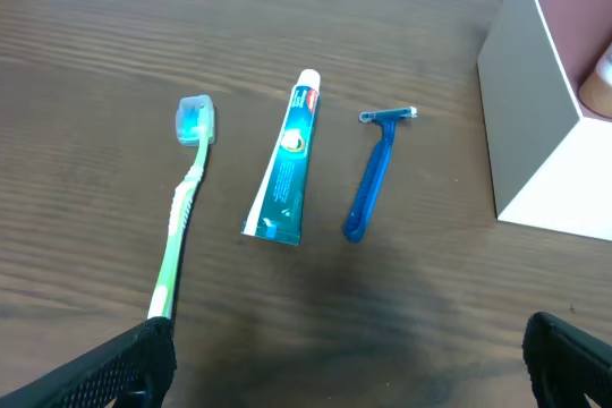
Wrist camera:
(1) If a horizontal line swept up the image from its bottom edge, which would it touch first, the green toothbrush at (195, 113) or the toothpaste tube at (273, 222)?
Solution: the toothpaste tube
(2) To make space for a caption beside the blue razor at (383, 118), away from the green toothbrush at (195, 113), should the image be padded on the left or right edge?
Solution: right
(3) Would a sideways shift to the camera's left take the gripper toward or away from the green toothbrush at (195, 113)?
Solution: toward
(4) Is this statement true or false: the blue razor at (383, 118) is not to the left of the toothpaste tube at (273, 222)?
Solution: true
